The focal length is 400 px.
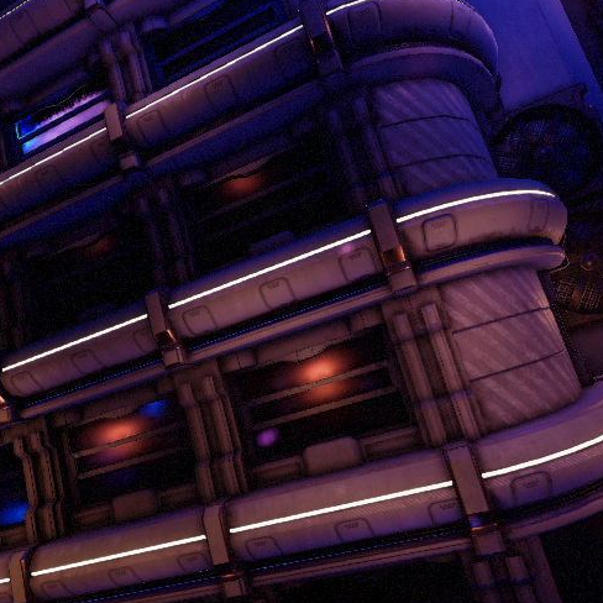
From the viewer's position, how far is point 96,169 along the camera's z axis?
10054mm

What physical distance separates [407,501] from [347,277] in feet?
13.7

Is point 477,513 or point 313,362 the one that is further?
point 313,362

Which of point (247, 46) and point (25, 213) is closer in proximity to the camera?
point (247, 46)

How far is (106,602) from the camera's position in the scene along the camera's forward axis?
8.29 m

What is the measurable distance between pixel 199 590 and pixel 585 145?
60.2 ft

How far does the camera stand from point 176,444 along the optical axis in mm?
9415

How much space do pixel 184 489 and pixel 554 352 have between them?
341 inches

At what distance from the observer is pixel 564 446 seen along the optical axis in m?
6.31

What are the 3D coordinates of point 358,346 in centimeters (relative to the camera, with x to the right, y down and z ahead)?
(127, 101, 851)

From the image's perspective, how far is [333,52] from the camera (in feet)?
27.6

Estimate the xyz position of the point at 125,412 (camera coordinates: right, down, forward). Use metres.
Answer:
(-4.38, 2.80, 9.83)

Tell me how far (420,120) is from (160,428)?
9.33 metres

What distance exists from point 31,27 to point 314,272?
418 inches

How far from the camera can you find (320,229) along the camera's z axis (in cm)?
892

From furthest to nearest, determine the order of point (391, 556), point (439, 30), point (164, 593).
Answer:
point (439, 30)
point (164, 593)
point (391, 556)

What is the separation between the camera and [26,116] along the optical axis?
12488mm

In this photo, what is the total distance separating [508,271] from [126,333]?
8.30m

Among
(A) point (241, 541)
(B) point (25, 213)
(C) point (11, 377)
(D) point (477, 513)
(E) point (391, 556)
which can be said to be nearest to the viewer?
(D) point (477, 513)

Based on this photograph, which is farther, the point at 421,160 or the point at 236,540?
the point at 421,160

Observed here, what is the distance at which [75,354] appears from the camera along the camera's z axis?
357 inches

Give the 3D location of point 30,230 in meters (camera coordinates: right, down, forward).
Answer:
(-7.06, -1.80, 10.72)

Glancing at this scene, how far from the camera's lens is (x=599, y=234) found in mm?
13691
